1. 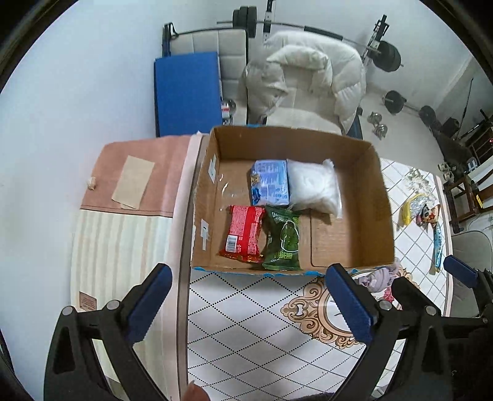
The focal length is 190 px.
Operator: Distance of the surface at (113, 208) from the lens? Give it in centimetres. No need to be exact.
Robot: Approx. 39 centimeters.
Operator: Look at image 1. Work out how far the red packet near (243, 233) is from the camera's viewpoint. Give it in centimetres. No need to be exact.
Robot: Approx. 34 centimeters.
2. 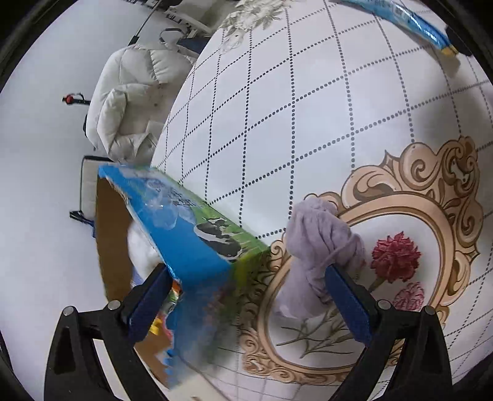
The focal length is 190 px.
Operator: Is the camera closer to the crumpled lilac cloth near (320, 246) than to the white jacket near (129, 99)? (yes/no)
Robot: Yes.
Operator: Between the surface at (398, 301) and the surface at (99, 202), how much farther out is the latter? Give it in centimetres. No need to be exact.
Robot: Approx. 13 centimeters.
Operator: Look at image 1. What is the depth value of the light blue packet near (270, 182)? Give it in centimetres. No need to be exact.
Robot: Approx. 37 centimeters.
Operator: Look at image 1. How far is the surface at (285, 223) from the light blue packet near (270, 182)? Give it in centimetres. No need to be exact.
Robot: Approx. 9 centimeters.
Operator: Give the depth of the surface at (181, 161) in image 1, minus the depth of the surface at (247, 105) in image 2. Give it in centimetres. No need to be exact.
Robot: 24 centimeters.
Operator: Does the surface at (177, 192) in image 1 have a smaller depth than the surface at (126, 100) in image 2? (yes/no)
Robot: Yes.
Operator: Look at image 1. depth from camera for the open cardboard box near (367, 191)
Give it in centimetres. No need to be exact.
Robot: Approx. 35 centimeters.
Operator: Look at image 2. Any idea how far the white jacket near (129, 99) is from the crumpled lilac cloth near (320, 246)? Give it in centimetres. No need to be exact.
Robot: Approx. 85 centimeters.
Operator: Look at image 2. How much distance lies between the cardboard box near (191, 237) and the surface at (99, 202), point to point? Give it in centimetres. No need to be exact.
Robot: Approx. 23 centimeters.
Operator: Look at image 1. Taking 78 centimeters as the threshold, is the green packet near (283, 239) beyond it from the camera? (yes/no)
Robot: No.
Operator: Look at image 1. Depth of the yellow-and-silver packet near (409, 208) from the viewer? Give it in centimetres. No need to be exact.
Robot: Approx. 37 centimeters.
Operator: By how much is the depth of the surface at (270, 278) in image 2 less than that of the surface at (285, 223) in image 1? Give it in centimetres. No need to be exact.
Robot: 14 centimeters.
